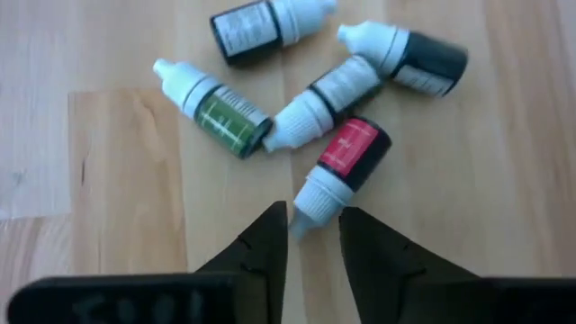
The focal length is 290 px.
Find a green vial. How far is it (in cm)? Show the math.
Location: (225, 113)
Edge pixels: (157, 61), (260, 142)
Size in the image = sqrt((260 - 157)^2 + (142 - 61)^2) = 131 px
Physical size ≈ 4.9 cm
Depth = focal length * physical size / size in the image = 290 * 4.9 / 131 = 10.8 cm
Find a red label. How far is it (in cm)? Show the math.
Location: (356, 135)
Edge pixels: (332, 168), (366, 122)
Size in the image = sqrt((366 - 332)^2 + (168 - 122)^2) = 57 px
Physical size ≈ 2.1 cm
Depth = focal length * physical size / size in the image = 290 * 2.1 / 57 = 10.7 cm
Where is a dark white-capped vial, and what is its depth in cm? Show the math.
Location: (415, 58)
Edge pixels: (338, 35), (461, 76)
Size in the image = sqrt((461 - 338)^2 + (76 - 35)^2) = 130 px
Physical size ≈ 4.8 cm
Depth = focal length * physical size / size in the image = 290 * 4.8 / 130 = 10.7 cm
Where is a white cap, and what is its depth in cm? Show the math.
Location: (302, 121)
Edge pixels: (266, 147), (324, 105)
Size in the image = sqrt((324 - 266)^2 + (147 - 105)^2) = 72 px
Physical size ≈ 2.7 cm
Depth = focal length * physical size / size in the image = 290 * 2.7 / 72 = 10.9 cm
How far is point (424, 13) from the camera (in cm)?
12.4
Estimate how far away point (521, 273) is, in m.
0.12
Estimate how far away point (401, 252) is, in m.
0.07
